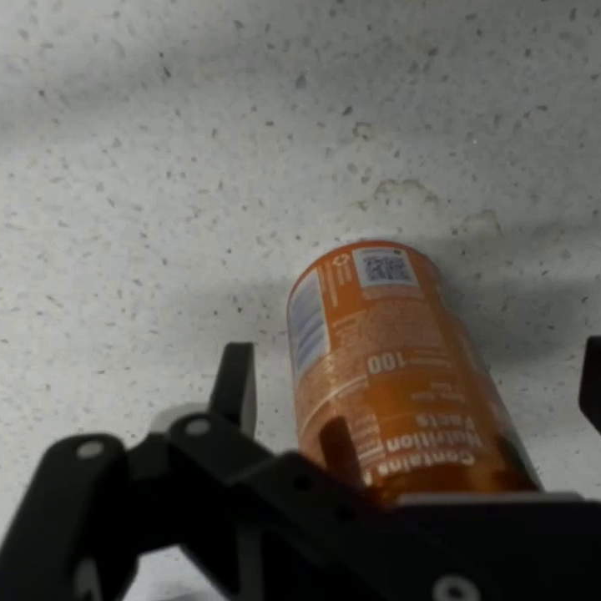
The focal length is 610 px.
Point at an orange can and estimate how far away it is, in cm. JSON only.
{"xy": [400, 411], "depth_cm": 13.7}
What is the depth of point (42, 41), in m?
0.15
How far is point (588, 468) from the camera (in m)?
0.28
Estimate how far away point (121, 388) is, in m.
0.23
